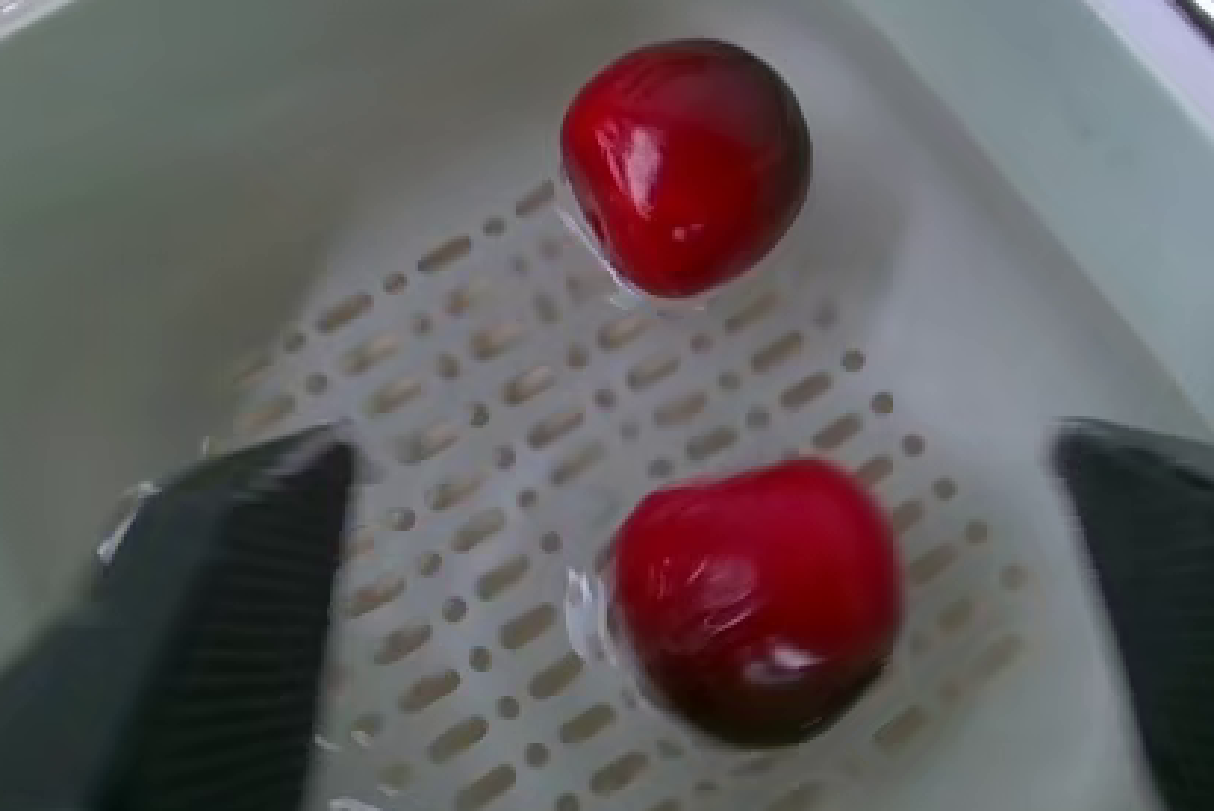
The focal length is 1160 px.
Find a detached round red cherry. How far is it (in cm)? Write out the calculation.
Location: (685, 137)
Edges: (636, 50), (744, 267)
Span in pixels = √((744 - 636)² + (267 - 50)²) = 242 px
Actual span ≈ 3.3 cm
Depth = focal length · actual span / span in pixels = 1160 · 3.3 / 242 = 15.8 cm
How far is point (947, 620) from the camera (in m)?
0.165
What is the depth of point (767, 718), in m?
0.142
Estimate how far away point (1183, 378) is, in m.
0.150
